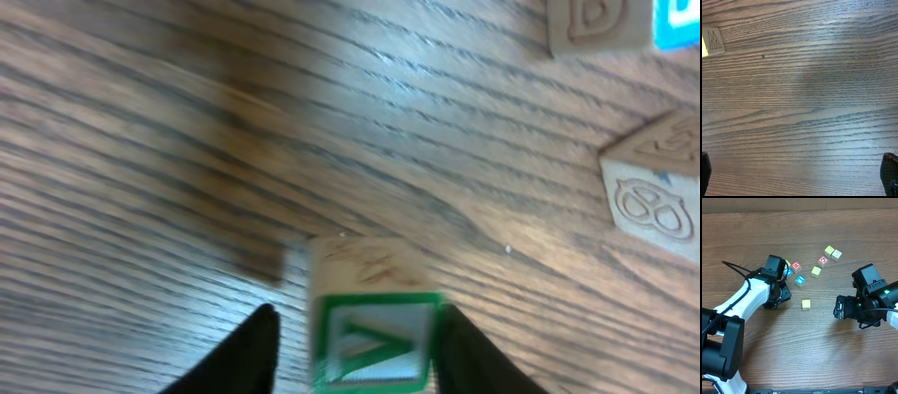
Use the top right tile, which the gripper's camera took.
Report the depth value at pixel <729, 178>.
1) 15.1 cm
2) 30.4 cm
2) 30.4 cm
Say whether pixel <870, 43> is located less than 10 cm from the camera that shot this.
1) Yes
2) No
2) No
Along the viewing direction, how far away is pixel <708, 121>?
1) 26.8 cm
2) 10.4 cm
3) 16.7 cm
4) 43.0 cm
1) 26.8 cm
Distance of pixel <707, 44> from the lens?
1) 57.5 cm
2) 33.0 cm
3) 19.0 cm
3) 19.0 cm
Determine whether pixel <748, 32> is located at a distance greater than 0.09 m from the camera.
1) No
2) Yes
2) Yes
